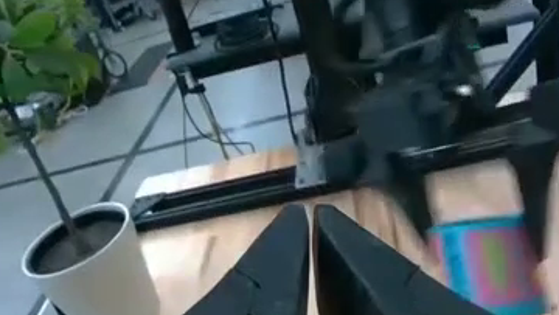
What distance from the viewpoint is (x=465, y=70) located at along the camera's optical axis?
11.95 inches

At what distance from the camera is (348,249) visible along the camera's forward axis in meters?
0.082

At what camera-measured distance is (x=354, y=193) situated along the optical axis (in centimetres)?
76.1

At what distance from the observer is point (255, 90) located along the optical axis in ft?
13.195

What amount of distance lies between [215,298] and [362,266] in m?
0.023

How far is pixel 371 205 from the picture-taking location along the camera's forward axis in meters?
0.723

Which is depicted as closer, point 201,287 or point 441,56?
point 441,56

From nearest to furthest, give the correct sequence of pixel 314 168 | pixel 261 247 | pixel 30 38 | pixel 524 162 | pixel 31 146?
pixel 261 247
pixel 524 162
pixel 30 38
pixel 31 146
pixel 314 168

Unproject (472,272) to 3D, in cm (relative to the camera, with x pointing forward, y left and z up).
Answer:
(30.1, -11.4, -6.7)

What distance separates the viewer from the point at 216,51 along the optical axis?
1189 mm

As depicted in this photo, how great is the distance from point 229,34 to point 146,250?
23.26 inches

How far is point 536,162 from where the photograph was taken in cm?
28.3

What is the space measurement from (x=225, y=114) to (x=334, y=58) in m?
3.158

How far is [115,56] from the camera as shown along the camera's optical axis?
586.3 cm

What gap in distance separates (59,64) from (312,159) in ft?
1.540

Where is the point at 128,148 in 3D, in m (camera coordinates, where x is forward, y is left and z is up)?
(3.799, 1.156, 0.073)

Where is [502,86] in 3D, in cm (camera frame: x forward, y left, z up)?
(67.8, -29.8, 9.6)

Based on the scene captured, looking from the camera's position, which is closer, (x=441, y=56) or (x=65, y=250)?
(x=441, y=56)

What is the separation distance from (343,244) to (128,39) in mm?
6589

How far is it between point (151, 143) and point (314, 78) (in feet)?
10.698

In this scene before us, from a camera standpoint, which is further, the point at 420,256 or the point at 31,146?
the point at 420,256

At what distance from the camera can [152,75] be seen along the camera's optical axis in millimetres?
5338

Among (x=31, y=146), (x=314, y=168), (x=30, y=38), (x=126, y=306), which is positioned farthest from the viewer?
(x=314, y=168)
